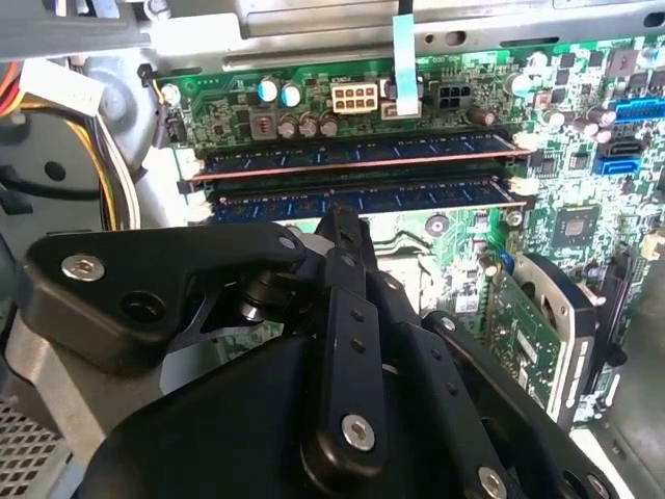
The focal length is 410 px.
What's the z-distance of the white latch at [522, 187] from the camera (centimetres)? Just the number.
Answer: 18.2
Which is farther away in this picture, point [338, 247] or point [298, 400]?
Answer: point [338, 247]
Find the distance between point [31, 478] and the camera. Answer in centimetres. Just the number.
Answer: 11.8
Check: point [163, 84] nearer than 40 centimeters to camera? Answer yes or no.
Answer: Yes
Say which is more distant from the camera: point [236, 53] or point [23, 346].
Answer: point [236, 53]
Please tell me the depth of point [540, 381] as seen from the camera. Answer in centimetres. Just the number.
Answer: 17.7
